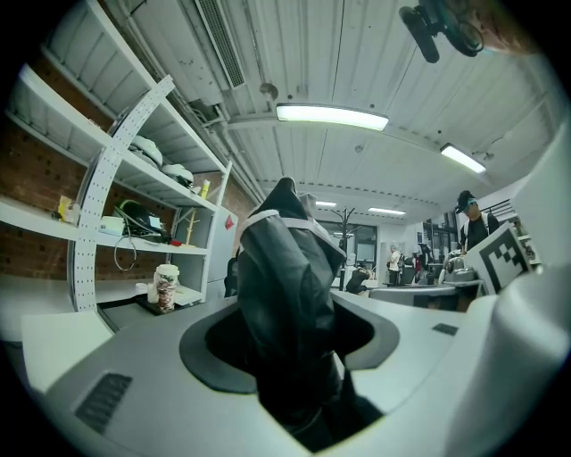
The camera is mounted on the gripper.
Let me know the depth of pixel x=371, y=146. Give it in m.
about 1.796 meters
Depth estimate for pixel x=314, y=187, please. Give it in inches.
about 127.0 inches
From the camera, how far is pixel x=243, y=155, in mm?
about 2428 millimeters
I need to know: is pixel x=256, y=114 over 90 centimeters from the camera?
yes
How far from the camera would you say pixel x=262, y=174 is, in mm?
about 3090 millimeters
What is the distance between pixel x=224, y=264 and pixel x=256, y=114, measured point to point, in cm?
about 202.4 centimeters
